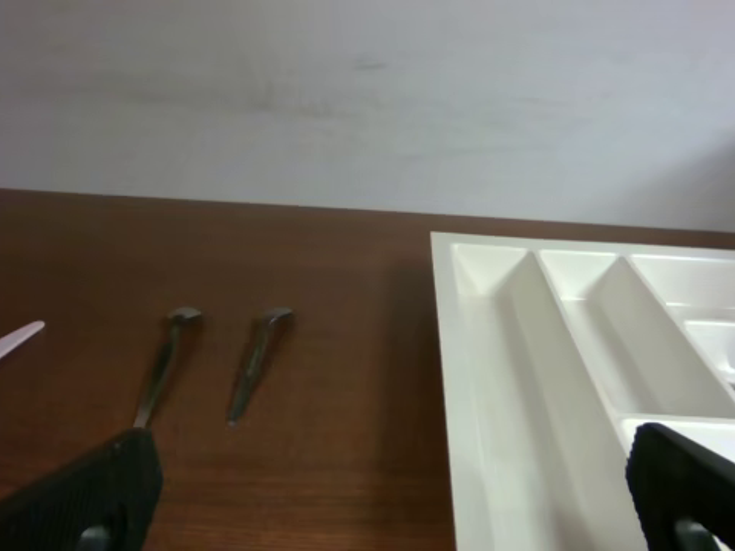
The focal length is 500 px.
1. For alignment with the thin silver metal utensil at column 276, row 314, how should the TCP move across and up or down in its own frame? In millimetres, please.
The gripper should go 103 millimetres left and 141 millimetres down.
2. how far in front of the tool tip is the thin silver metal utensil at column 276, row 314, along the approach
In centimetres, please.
29.1 centimetres more.
